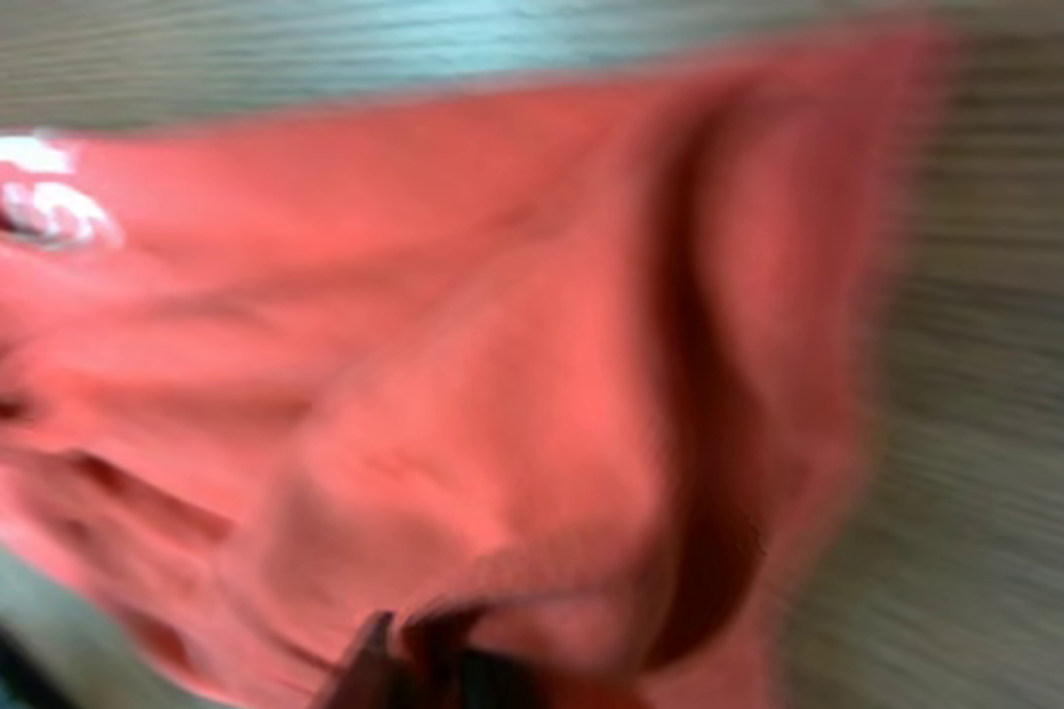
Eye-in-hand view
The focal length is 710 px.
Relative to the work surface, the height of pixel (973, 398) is 0.0 centimetres.
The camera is 11.0 centimetres above the work surface.
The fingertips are 5.4 centimetres off the work surface.
